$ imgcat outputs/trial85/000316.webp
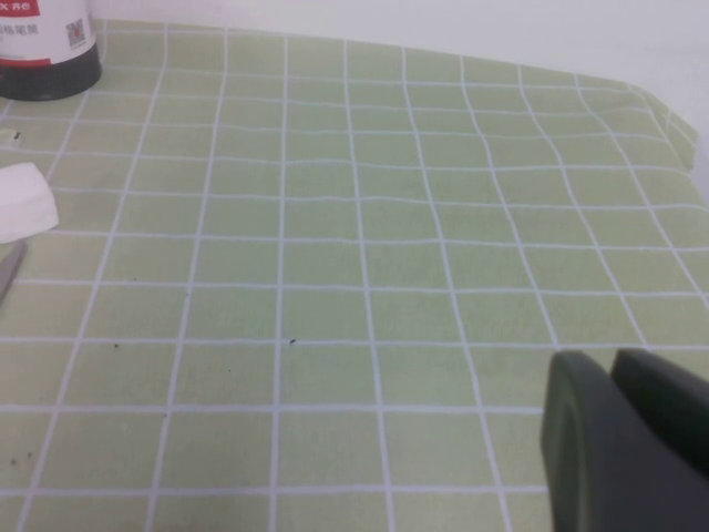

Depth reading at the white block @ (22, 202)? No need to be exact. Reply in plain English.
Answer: 303 mm or so.
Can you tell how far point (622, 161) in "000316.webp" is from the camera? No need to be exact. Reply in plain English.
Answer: It's roughly 401 mm from the lens.
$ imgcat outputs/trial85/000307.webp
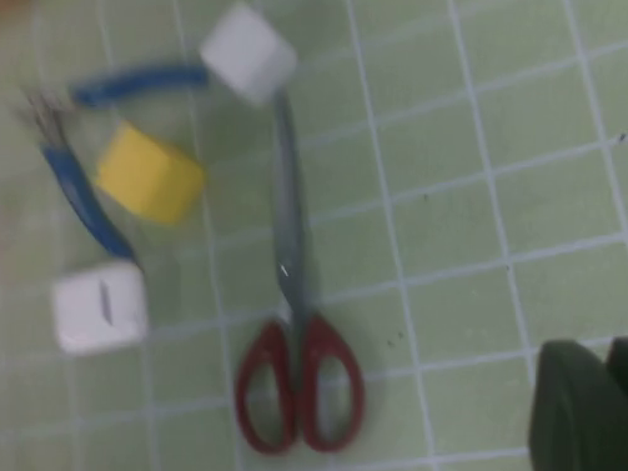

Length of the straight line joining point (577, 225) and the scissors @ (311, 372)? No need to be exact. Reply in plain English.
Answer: About 121 mm.
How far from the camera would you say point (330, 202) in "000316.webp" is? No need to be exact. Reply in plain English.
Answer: It's roughly 345 mm from the lens.
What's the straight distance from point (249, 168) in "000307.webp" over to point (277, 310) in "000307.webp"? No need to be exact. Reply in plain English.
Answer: roughly 70 mm
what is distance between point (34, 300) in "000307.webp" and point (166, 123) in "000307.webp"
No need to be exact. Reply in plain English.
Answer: The distance is about 122 mm.
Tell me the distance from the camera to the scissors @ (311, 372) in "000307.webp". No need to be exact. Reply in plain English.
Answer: 313 mm.
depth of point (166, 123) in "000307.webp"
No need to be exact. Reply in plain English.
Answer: The camera is 384 mm from point (166, 123) in "000307.webp".
